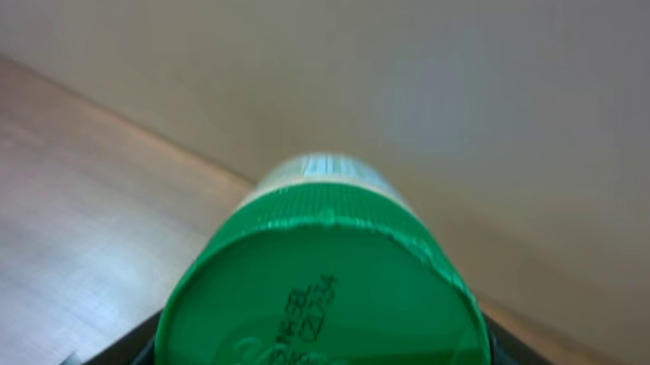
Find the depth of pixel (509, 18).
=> Looks like 193 millimetres.
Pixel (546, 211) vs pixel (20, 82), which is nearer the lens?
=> The closer one is pixel (546, 211).
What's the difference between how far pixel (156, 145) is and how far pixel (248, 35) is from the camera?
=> 187 millimetres behind.
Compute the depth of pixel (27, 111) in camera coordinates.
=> That's 482 millimetres.
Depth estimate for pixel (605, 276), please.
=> The camera is 277 millimetres from pixel (605, 276).
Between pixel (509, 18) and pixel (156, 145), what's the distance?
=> Best guess: 435 millimetres.
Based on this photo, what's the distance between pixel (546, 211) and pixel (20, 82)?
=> Estimated: 695 millimetres.
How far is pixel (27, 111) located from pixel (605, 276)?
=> 693 millimetres or so.
